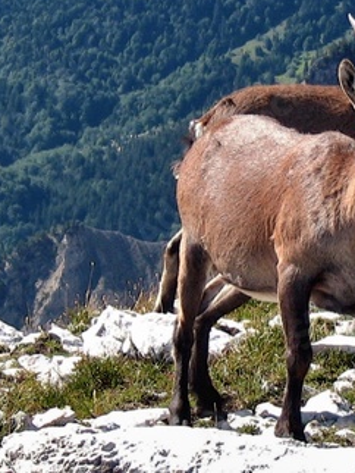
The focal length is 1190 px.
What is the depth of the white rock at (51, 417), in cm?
1021.9
